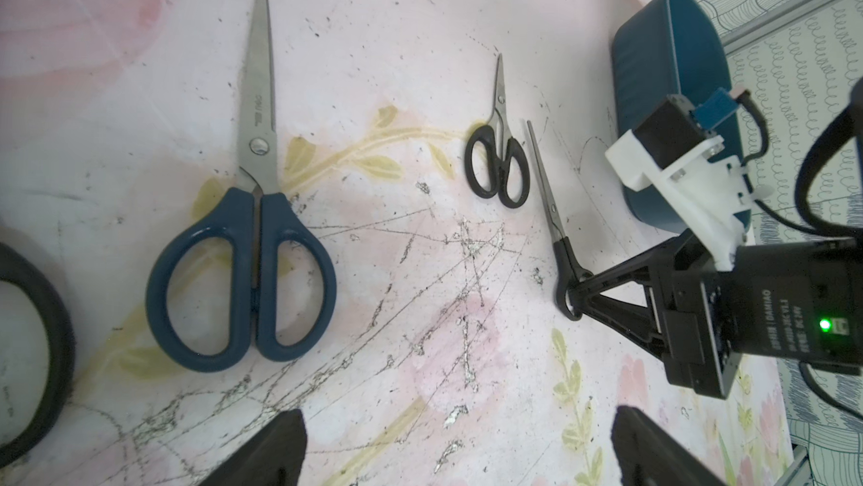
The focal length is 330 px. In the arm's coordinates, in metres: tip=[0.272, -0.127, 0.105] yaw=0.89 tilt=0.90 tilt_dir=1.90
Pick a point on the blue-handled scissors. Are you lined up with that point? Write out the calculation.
Blue-handled scissors: at (229, 222)
Going straight down, the gripper lands at: (361, 389)
Offset right in the image ≈ -0.065 m
Offset up in the image ≈ 0.067 m
Image right, in the arm's axes = (cos(yaw), sin(yaw)) = (cos(0.89), sin(0.89)) = (0.629, 0.777)
Image up, in the arm's axes = (-sin(yaw), cos(yaw)) = (-0.777, 0.629)
Move = offset right × image right + offset up × image up = -0.065 × (0.629, 0.777) + 0.067 × (-0.777, 0.629) = (-0.093, -0.008) m
Target = tip + move = (0.272, -0.127) + (-0.093, -0.008) = (0.179, -0.135) m
Length of the move = √((-0.093)² + (-0.008)²) = 0.093 m
Lined up (within 0.02 m)? 0.093 ≥ 0.02, so no
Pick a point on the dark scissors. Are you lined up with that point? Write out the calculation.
Dark scissors: at (499, 165)
Going straight down, the gripper lands at: (361, 389)
Offset right in the image ≈ 0.088 m
Offset up in the image ≈ 0.137 m
Image right, in the arm's axes = (cos(yaw), sin(yaw)) = (cos(0.89), sin(0.89)) = (0.629, 0.777)
Image up, in the arm's axes = (-sin(yaw), cos(yaw)) = (-0.777, 0.629)
Move = offset right × image right + offset up × image up = 0.088 × (0.629, 0.777) + 0.137 × (-0.777, 0.629) = (-0.051, 0.155) m
Target = tip + move = (0.272, -0.127) + (-0.051, 0.155) = (0.221, 0.028) m
Length of the move = √((-0.051)² + 0.155²) = 0.163 m
Lined up (within 0.02 m)? 0.163 ≥ 0.02, so no
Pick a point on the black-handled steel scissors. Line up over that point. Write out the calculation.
Black-handled steel scissors: at (573, 273)
Going straight down, the gripper lands at: (361, 389)
Offset right in the image ≈ 0.160 m
Offset up in the image ≈ 0.069 m
Image right, in the arm's axes = (cos(yaw), sin(yaw)) = (cos(0.89), sin(0.89)) = (0.629, 0.777)
Image up, in the arm's axes = (-sin(yaw), cos(yaw)) = (-0.777, 0.629)
Move = offset right × image right + offset up × image up = 0.160 × (0.629, 0.777) + 0.069 × (-0.777, 0.629) = (0.047, 0.168) m
Target = tip + move = (0.272, -0.127) + (0.047, 0.168) = (0.319, 0.041) m
Length of the move = √(0.047² + 0.168²) = 0.174 m
Lined up before moving (within 0.02 m)? 0.174 ≥ 0.02, so no
